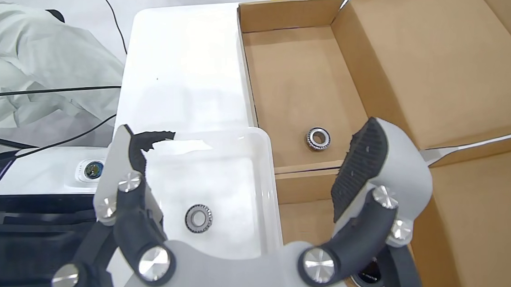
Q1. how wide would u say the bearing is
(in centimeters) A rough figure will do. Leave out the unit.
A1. 4

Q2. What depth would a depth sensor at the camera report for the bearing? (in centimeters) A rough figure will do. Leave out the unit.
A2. 30

